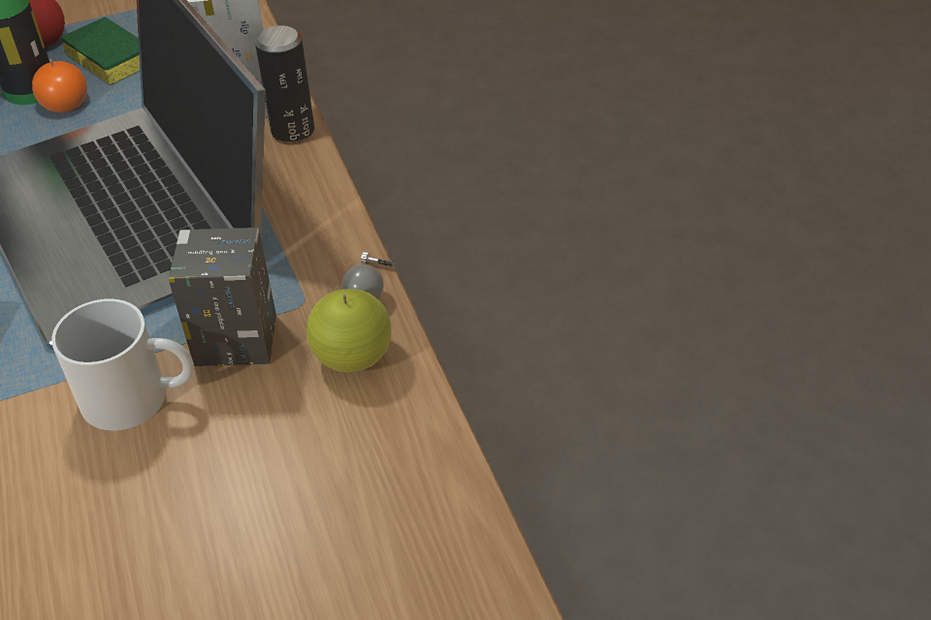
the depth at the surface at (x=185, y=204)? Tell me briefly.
1.23 m from the camera.
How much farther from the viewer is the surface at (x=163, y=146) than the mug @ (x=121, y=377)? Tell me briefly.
Estimated 0.33 m.
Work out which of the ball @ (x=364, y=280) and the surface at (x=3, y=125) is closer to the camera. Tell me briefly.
The ball @ (x=364, y=280) is closer.
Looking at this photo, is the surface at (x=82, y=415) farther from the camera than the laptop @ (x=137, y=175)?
Nope.
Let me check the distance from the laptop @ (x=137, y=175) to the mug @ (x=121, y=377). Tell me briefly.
roughly 0.37 m
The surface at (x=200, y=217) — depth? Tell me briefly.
That's 1.21 m.
